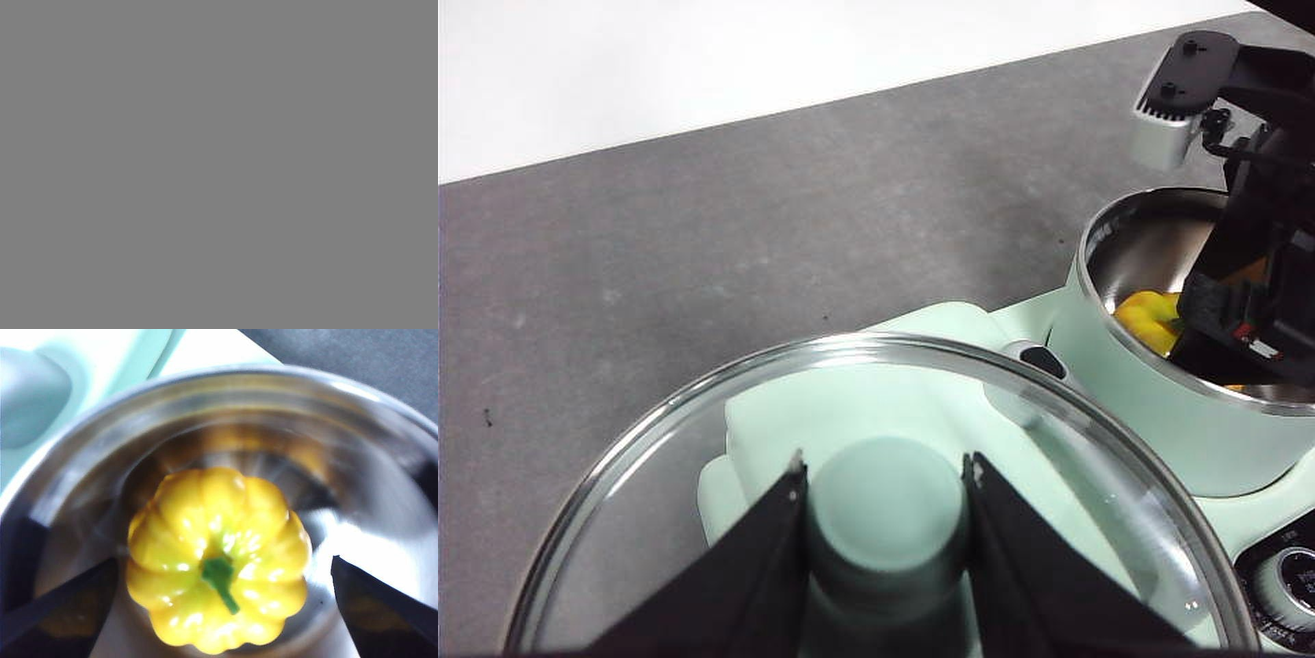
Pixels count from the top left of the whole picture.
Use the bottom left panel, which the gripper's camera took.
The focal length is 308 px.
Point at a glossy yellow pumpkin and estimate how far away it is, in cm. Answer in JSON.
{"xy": [218, 596], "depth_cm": 11.5}
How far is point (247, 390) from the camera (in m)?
0.097
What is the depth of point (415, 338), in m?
0.200
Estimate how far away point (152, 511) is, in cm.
11.9
